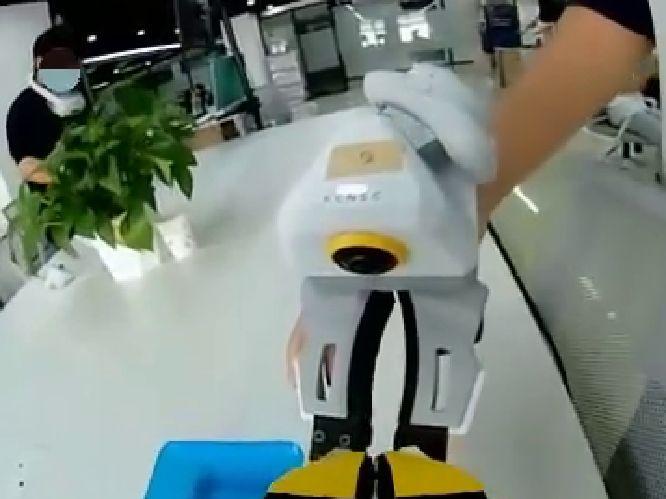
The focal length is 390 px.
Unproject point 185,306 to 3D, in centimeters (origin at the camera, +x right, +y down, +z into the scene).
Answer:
(-21.9, 8.0, 54.6)

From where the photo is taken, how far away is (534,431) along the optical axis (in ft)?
0.820

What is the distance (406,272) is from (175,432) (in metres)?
0.320

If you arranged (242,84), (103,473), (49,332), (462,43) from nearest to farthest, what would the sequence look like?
1. (103,473)
2. (49,332)
3. (242,84)
4. (462,43)

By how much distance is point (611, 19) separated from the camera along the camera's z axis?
0.191 metres

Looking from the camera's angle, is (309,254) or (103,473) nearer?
(309,254)

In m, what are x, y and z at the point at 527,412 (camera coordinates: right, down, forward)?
(0.154, 0.129, 0.267)

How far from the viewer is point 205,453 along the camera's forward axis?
0.860ft

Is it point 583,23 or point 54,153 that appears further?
point 54,153

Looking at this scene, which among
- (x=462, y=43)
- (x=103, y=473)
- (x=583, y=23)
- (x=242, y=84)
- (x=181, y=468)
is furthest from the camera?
(x=462, y=43)

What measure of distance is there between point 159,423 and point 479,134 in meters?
0.394

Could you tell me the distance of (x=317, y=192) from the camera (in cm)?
12.5

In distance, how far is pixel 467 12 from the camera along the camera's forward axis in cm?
489.6

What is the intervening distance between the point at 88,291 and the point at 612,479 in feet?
2.861

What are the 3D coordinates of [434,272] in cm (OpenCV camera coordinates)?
(3.8, 0.9, 14.3)

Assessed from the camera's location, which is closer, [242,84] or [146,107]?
[146,107]

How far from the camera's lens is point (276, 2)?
5.171 m

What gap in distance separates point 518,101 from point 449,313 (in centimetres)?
14.4

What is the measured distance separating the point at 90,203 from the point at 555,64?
0.629 m

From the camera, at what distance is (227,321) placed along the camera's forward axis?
48.6 centimetres

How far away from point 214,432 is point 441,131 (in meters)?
0.331

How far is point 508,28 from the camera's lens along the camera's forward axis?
15.710 ft

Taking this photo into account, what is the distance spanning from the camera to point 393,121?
5.40 inches
